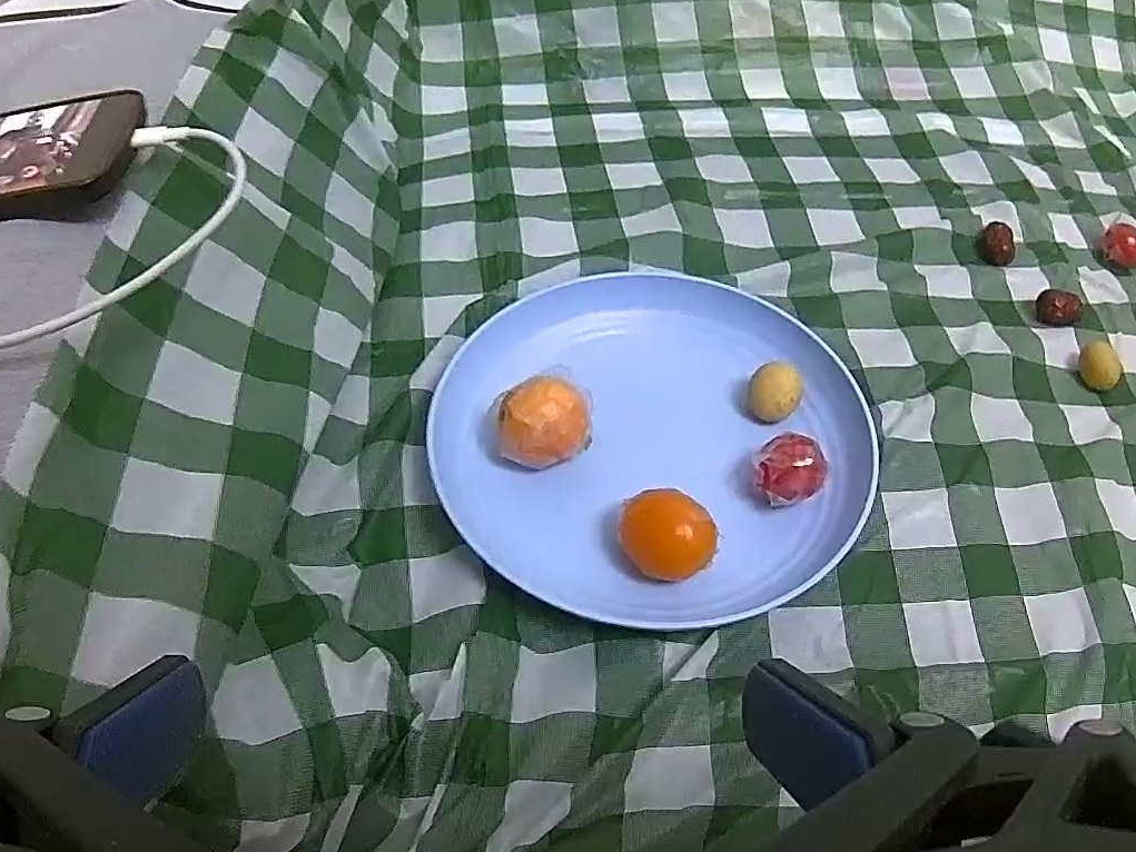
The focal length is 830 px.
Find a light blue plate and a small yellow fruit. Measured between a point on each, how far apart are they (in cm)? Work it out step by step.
Light blue plate: pixel (668, 352), depth ≈ 40.3 cm
Small yellow fruit: pixel (772, 392), depth ≈ 36.7 cm
Gap in the image plane ≈ 4.8 cm
Depth gap = 40.3 - 36.7 = 3.6 cm
Total distance = √(gap in the image plane² + depth gap²) = √(4.8² + 3.6²) = 6.0 cm
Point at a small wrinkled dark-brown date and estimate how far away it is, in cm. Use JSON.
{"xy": [1057, 306], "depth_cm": 39.2}
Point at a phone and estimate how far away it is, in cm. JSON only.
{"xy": [43, 160], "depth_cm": 28.4}
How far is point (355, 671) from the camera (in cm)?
29.0
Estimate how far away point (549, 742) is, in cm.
28.8
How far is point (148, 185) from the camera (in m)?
0.315
